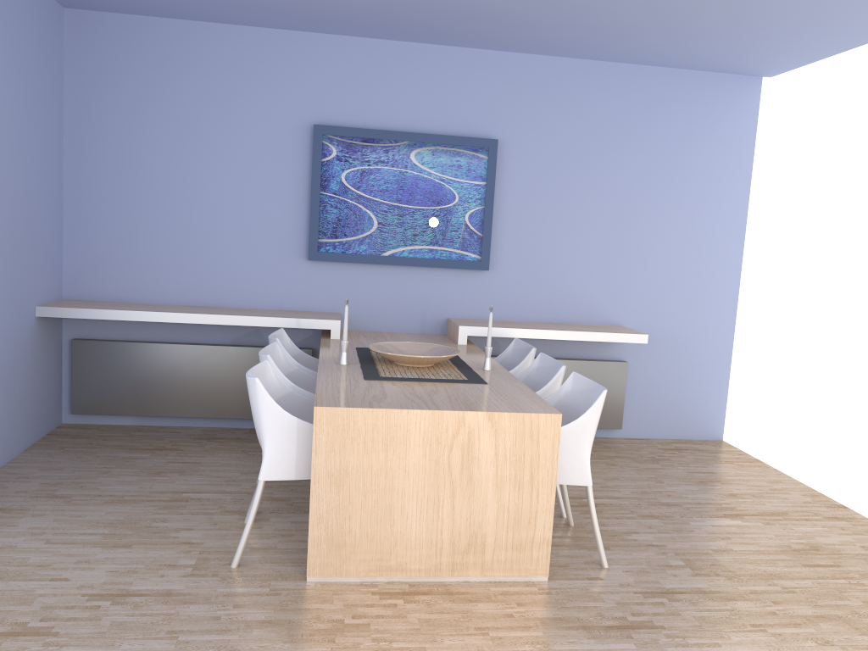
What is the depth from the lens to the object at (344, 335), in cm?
388.7
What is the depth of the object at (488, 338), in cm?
399.3
